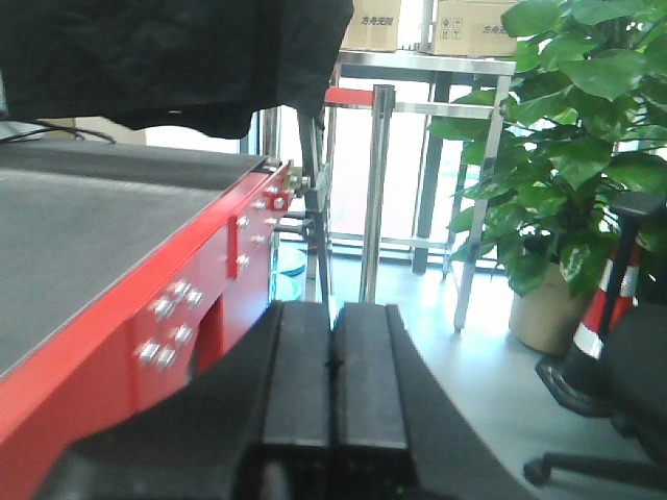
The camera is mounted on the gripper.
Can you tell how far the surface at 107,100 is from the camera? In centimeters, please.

72.6

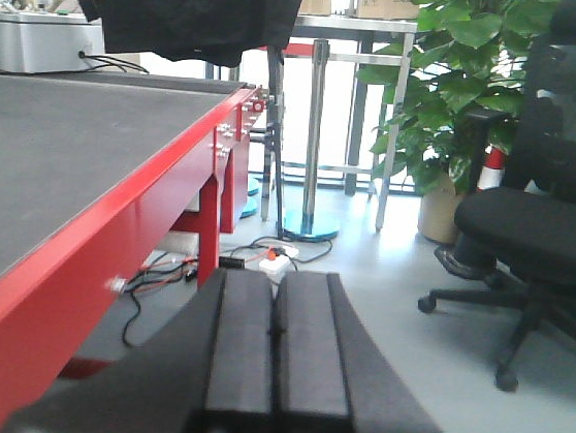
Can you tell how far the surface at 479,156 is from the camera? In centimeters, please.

174.4

